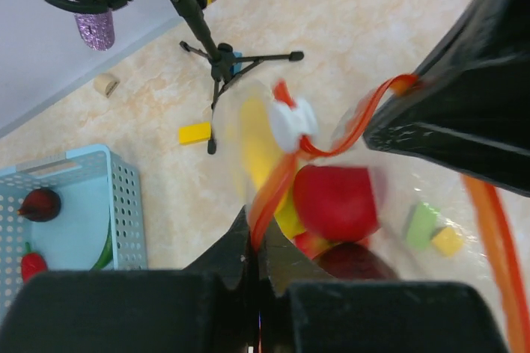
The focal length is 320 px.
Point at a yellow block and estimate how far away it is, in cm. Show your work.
Pixel: (448, 241)
Edges: (438, 232), (457, 250)
Size in pixels = √((457 - 438)² + (250 - 232)²) = 26 px
True size ≈ 3.0 cm
Depth = focal length · true size / size in pixels = 320 · 3.0 / 26 = 36.9 cm
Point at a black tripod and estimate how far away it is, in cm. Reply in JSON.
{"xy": [221, 57], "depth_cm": 42.6}
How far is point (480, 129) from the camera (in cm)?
12.0
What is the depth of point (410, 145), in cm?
15.3
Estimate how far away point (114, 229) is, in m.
0.386
